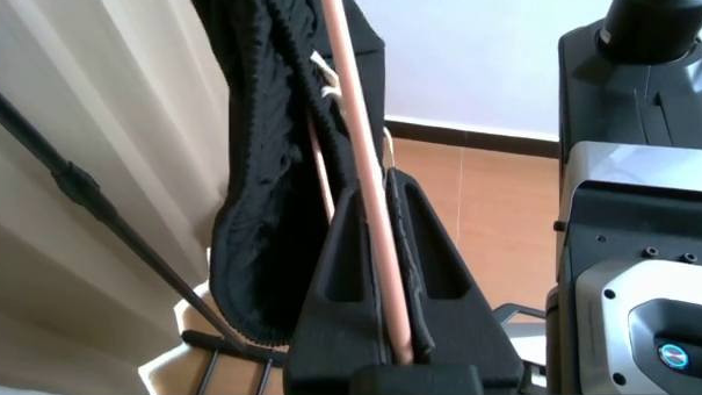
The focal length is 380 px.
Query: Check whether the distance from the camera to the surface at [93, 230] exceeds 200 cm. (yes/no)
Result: no
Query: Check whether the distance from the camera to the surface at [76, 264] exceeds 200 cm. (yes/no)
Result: no
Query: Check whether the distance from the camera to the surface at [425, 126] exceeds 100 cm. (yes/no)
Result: yes
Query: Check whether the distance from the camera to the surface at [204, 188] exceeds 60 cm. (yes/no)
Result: yes
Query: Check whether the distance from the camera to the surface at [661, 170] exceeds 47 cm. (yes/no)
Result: no
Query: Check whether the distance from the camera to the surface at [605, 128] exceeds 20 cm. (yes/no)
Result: yes
